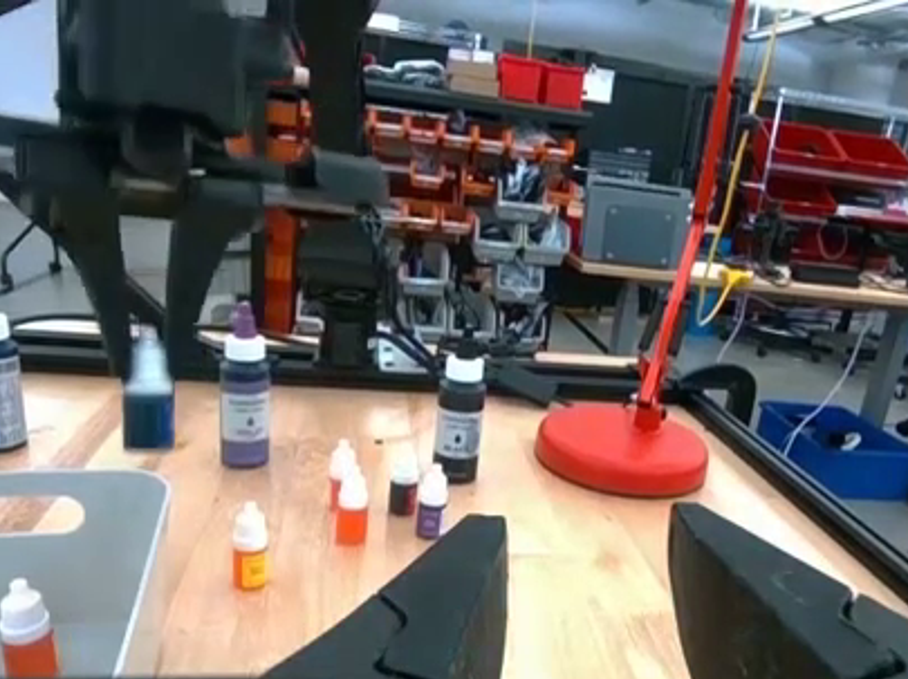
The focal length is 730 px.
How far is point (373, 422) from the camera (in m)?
0.65
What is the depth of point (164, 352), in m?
0.28
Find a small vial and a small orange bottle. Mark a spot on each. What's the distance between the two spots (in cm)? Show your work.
Small vial: pixel (353, 503), depth ≈ 44.4 cm
Small orange bottle: pixel (25, 624), depth ≈ 29.5 cm
Difference in the image plane ≈ 10.6 cm
Depth difference = 44.4 - 29.5 = 14.9 cm
Total distance = √(difference in the image plane² + depth difference²) = √(10.6² + 14.9²) = 18.3 cm
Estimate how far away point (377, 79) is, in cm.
229.4
